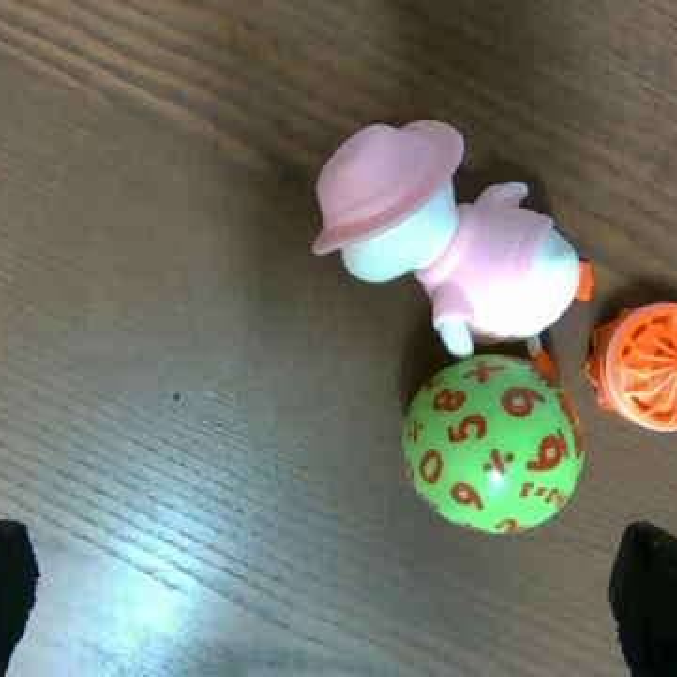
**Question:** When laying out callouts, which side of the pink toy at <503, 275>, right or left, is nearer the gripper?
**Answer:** Left.

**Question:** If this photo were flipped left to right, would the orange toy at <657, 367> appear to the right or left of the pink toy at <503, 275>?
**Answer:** Left.

